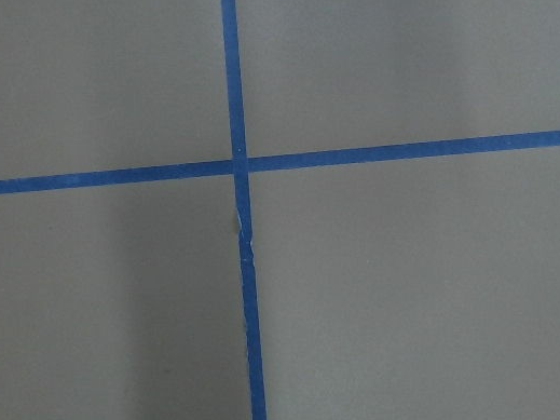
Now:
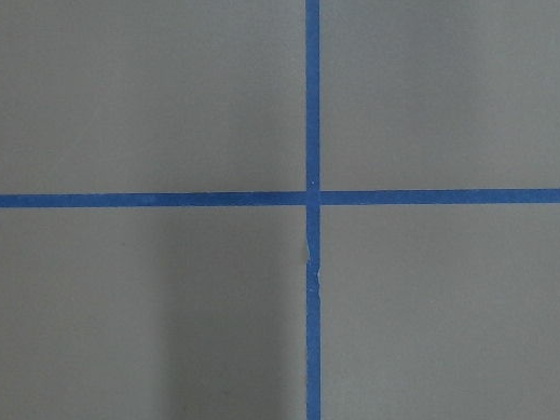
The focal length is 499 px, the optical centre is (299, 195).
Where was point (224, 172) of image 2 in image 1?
[148, 146]
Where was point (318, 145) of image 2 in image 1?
[242, 111]
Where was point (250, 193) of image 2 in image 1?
[176, 166]
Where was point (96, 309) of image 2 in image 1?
[28, 297]
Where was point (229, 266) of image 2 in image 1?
[160, 242]
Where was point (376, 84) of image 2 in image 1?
[296, 44]
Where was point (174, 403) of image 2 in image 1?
[115, 385]
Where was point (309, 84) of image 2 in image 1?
[227, 48]
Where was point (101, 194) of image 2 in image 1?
[23, 179]
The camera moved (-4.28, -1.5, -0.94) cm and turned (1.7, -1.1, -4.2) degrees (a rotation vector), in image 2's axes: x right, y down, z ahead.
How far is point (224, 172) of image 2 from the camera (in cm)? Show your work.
Match in image 1: (148, 146)
Lens distortion: small
Corrected for the turn = (148, 146) rotated by (-1.7, 1.1, 4.2) degrees = (162, 151)
Disparity in x = 162 - 224 = -62 px
Pixels from centre = 162 - 299 = -137 px
Depth = (focal length * move right - pixels from centre * move ahead) / disparity = (499 * (-4.28) - (-137) * (-0.94)) / (-62) = (-2135.72 - 128.78) / (-62) = -2264.5 / (-62) = 36.5 cm
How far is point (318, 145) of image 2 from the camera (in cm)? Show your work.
Match in image 1: (242, 111)
Lens distortion: small
Corrected for the turn = (242, 111) rotated by (-1.7, 1.1, 4.2) degrees = (258, 123)
Disparity in x = 258 - 318 = -60 px
Pixels from centre = 258 - 299 = -41 px
Depth = (focal length * move right - pixels from centre * move ahead) / disparity = (499 * (-4.28) - (-41) * (-0.94)) / (-60) = (-2135.72 - 38.54) / (-60) = -2174.26 / (-60) = 36.2 cm
